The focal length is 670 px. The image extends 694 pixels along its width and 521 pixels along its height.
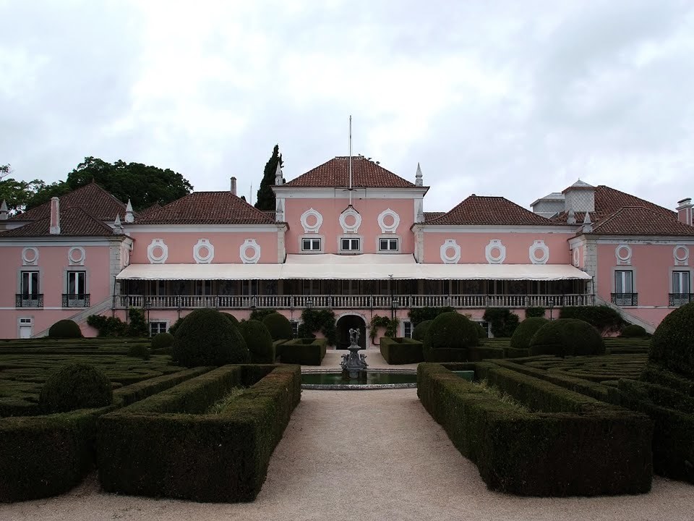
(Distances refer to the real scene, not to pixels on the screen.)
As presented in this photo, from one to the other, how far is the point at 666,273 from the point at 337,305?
15690mm

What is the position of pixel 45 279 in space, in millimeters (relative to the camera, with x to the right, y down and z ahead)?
(-14006, 889, 30969)

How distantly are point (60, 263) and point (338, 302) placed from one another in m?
13.2

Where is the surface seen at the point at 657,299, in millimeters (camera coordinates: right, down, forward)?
(14612, 1854, 31406)

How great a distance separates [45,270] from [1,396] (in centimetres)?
2446

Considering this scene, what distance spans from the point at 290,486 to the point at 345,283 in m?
25.4

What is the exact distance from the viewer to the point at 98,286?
102 ft

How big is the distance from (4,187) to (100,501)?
43752 mm

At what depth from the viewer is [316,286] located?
3244 centimetres

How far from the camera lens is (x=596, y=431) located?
6578mm

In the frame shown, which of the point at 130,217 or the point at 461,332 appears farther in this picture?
the point at 130,217

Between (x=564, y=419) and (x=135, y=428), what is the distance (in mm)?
4227

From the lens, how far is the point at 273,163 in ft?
149

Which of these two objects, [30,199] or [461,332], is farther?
[30,199]

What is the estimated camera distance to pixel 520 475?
256 inches

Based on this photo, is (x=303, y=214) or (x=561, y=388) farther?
(x=303, y=214)

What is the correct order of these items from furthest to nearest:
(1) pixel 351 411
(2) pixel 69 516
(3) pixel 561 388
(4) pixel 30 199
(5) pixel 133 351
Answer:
(4) pixel 30 199 > (5) pixel 133 351 > (1) pixel 351 411 > (3) pixel 561 388 > (2) pixel 69 516

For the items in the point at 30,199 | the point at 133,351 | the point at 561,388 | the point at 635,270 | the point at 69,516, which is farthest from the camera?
the point at 30,199

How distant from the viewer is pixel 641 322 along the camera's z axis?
1177 inches

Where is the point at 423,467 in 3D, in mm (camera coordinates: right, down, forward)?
(908, 2457, 7945)

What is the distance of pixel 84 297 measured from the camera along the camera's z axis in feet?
102

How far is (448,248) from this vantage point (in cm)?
3328

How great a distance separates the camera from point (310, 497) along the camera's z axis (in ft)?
22.0
